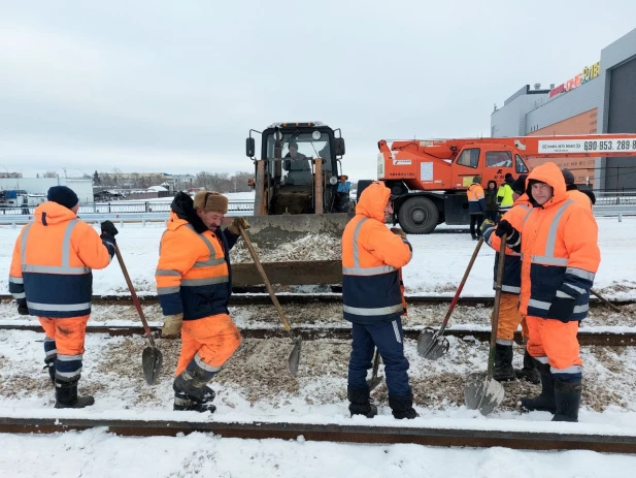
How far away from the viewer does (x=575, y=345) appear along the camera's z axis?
2.80m

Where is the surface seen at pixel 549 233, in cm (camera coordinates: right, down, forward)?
(159, -4, 280)

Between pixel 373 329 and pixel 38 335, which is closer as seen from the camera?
pixel 373 329

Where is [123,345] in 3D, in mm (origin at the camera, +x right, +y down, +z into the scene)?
(-2155, 1175, 4522)

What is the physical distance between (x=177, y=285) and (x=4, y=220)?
700 inches

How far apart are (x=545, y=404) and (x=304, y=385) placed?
1944mm

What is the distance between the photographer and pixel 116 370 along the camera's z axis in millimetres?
4007

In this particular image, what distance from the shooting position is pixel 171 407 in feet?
11.0

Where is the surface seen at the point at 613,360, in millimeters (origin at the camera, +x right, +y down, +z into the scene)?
(2837, 1167, 3914)

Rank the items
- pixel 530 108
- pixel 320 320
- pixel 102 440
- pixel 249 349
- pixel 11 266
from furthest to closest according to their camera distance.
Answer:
pixel 530 108, pixel 320 320, pixel 249 349, pixel 11 266, pixel 102 440

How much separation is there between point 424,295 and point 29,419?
460 centimetres

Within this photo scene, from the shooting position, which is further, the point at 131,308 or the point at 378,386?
the point at 131,308

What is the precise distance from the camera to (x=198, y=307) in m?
2.88

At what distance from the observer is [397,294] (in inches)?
115

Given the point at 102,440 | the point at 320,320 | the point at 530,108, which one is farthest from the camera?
the point at 530,108

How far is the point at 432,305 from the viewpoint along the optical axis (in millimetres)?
5631

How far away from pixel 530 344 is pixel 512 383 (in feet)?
1.97

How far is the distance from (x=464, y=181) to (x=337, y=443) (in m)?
10.5

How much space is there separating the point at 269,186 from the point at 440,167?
6898 mm

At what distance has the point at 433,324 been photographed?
4.96 metres

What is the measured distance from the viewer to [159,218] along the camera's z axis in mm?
15946

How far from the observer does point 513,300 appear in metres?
3.66

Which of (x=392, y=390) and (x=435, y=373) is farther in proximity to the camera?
(x=435, y=373)
